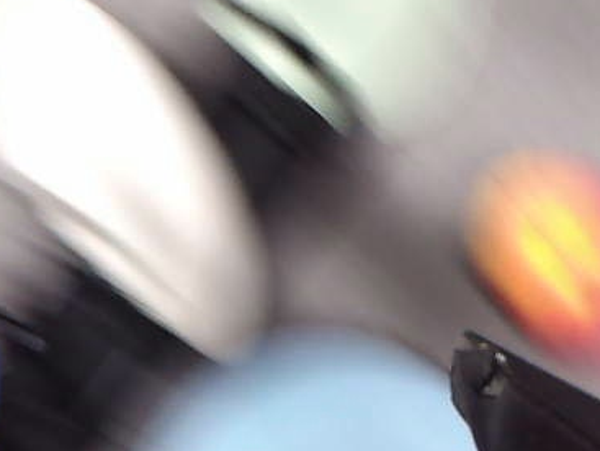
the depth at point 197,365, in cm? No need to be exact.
40
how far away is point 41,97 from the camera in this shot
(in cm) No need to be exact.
38
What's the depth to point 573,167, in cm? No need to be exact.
38
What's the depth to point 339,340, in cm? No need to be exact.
38
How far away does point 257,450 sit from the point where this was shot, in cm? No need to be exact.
37
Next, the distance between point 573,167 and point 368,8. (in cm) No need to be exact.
13
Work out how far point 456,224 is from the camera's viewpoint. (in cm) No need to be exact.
38
